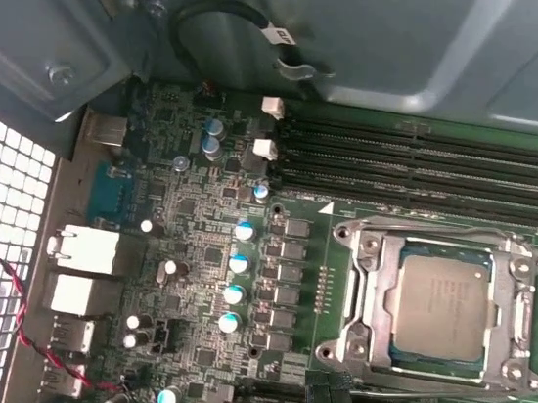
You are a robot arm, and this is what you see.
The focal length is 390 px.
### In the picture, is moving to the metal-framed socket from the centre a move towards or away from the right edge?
towards

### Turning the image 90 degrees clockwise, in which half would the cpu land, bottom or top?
bottom

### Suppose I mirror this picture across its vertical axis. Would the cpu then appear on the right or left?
left

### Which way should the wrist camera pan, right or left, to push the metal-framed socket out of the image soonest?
left

